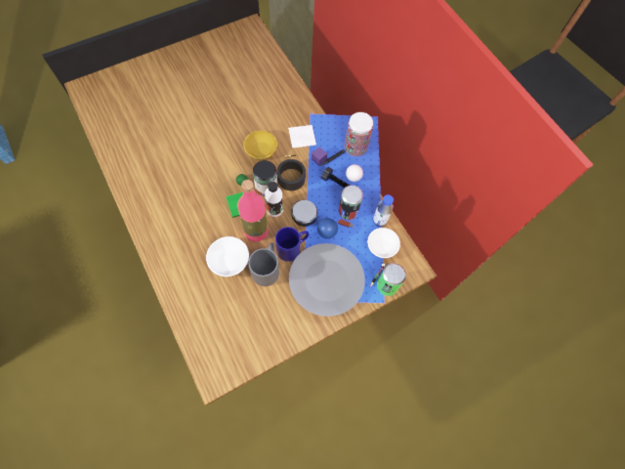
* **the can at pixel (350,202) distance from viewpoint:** 140 cm
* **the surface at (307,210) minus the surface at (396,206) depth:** -69 cm
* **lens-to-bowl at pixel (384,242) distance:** 147 cm
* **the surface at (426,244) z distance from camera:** 206 cm
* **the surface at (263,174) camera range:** 144 cm
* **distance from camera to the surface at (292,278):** 140 cm
